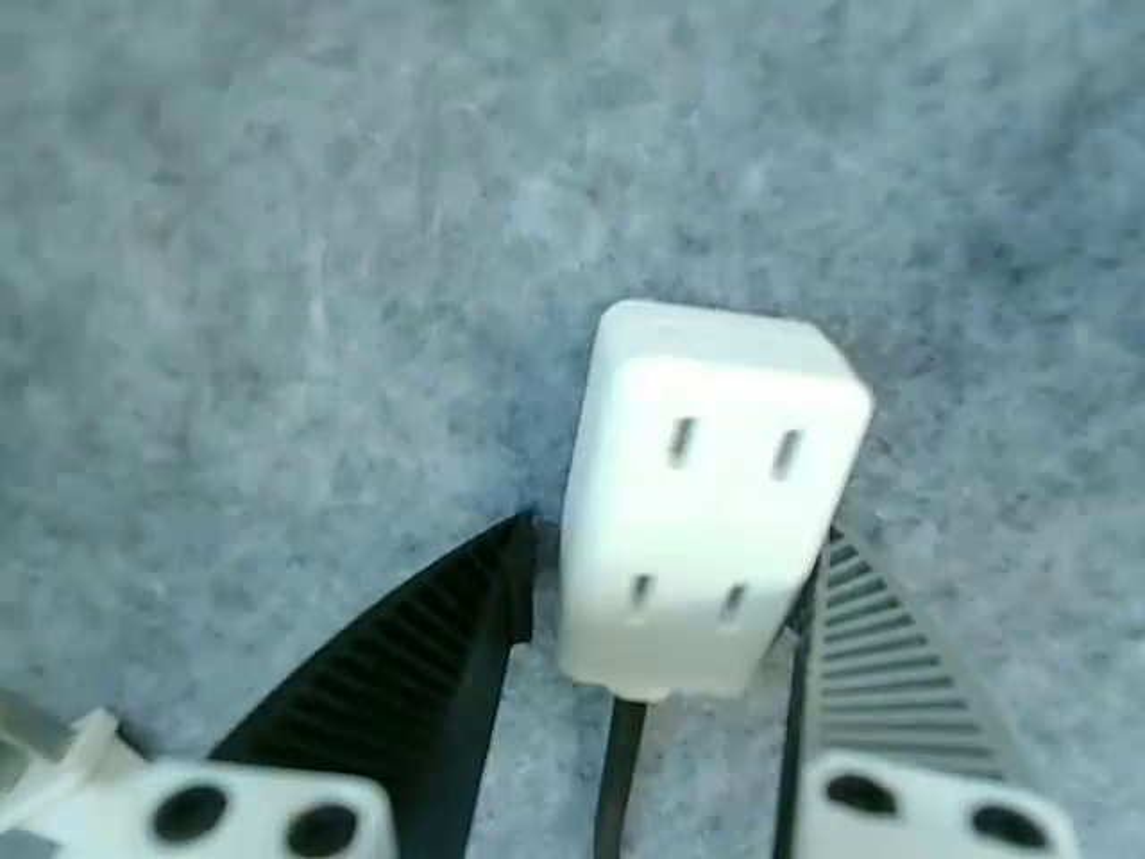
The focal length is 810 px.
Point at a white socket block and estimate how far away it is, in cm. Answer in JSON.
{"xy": [725, 421], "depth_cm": 9.5}
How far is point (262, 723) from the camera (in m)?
0.085
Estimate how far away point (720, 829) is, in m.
0.153
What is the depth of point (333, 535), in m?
0.121
